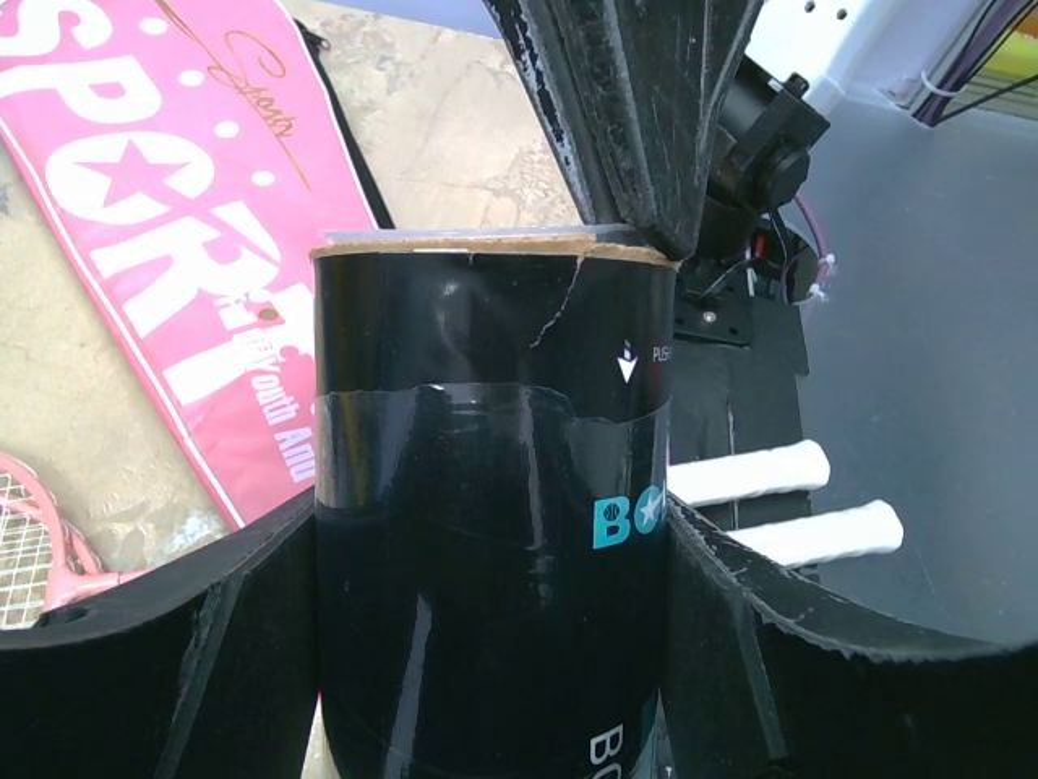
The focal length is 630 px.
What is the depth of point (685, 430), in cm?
41.4
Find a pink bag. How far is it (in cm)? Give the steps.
Location: (174, 138)
Edge pixels: (84, 282), (343, 145)
Span in the image = √((343 - 84)² + (282 - 145)²) = 293 px
Physical span ≈ 20.7 cm
Distance from the camera = focal length · physical span / span in the image = 630 · 20.7 / 293 = 44.5 cm
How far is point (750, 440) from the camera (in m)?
0.41
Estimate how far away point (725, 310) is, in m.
0.46
